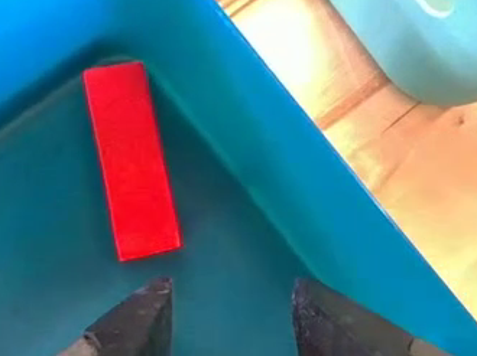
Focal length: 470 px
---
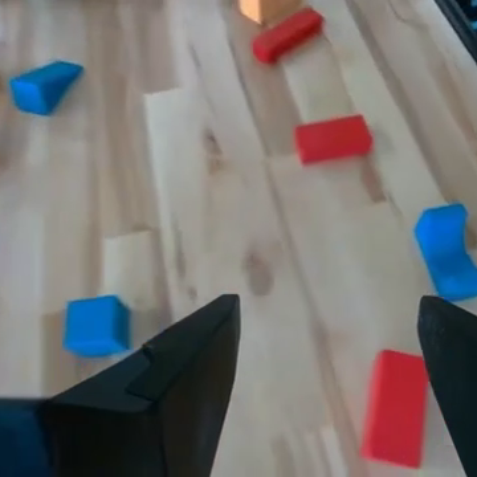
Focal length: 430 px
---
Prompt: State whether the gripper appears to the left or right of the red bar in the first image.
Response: right

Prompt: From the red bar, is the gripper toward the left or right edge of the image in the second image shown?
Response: left

